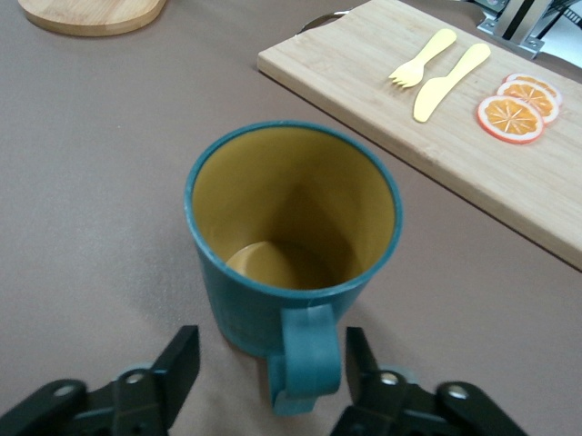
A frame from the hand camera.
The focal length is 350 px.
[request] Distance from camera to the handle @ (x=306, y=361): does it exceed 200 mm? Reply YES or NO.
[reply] NO
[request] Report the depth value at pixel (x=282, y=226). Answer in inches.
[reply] 8.5 in
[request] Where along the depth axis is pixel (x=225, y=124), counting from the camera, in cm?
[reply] 29.5 cm
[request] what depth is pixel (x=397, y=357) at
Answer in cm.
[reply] 19.9 cm
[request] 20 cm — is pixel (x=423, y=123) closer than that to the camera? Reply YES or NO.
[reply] NO
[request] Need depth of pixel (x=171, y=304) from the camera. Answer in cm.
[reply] 20.1 cm
